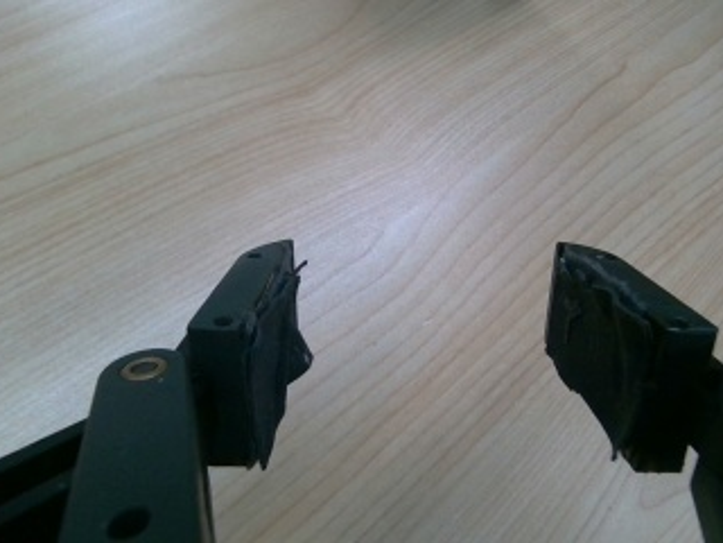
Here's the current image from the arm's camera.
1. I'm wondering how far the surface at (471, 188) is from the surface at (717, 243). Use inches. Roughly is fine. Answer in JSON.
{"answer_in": 4}
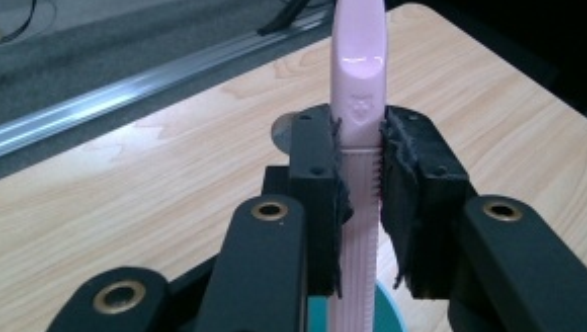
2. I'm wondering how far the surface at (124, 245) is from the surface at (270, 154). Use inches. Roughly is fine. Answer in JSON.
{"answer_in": 5}
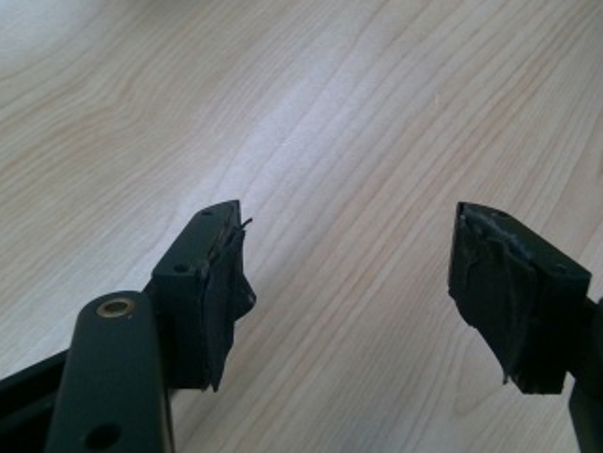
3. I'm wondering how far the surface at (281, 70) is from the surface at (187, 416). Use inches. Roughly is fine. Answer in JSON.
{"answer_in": 5}
